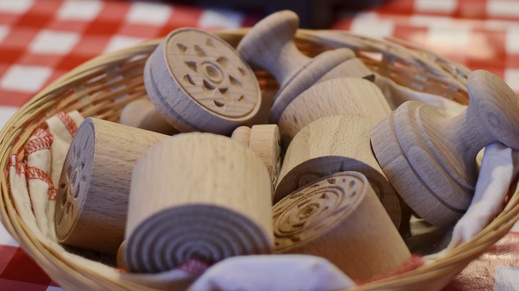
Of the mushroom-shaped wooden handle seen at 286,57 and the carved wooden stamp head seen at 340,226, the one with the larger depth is the mushroom-shaped wooden handle.
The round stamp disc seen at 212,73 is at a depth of 44.1 cm.
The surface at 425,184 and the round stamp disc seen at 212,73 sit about 12.0 cm from each other.
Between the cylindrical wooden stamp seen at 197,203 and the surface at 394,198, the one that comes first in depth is the cylindrical wooden stamp seen at 197,203.
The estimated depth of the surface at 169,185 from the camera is 33.0 cm.
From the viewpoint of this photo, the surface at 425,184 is 38.0 cm away.
